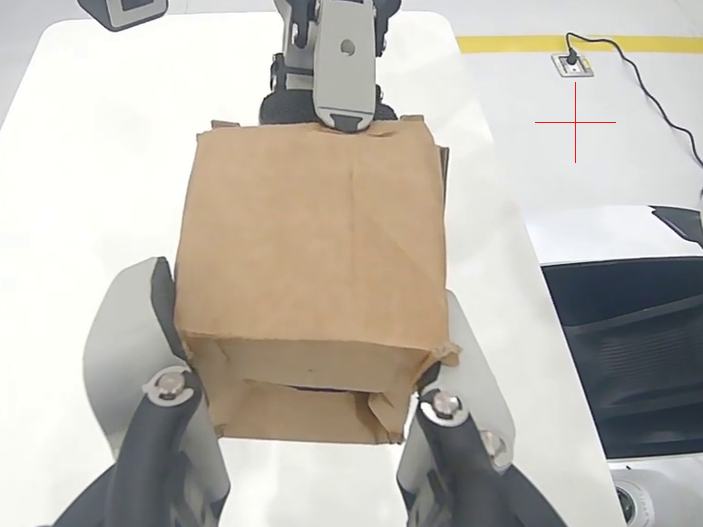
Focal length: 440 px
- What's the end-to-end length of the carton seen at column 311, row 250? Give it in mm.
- approx. 99 mm
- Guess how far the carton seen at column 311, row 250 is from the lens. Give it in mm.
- approx. 110 mm
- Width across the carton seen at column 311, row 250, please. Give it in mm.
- approx. 67 mm
